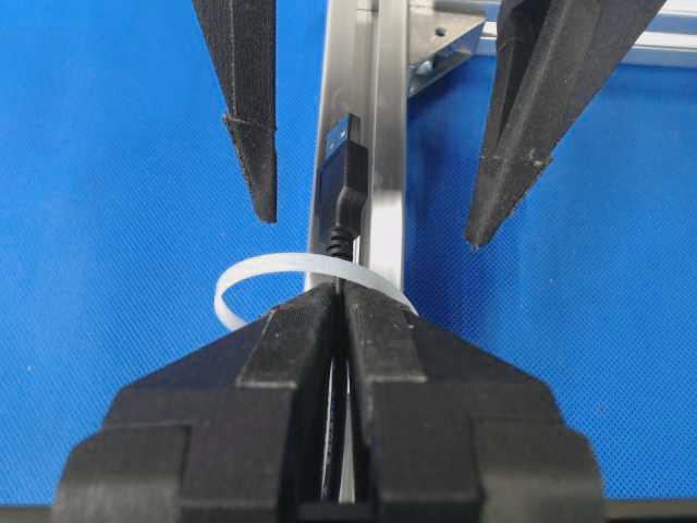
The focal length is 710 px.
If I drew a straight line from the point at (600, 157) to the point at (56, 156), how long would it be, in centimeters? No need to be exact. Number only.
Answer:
20
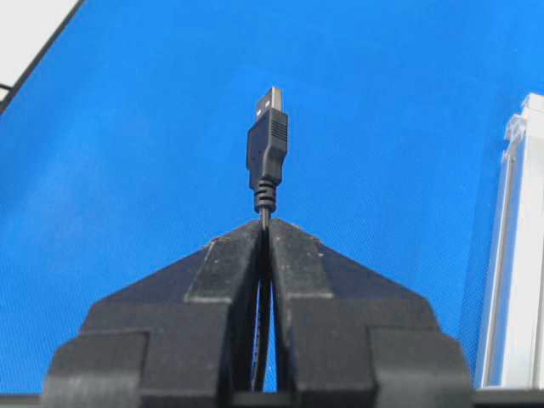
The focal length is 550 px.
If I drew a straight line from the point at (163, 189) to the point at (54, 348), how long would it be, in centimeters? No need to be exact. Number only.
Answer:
9
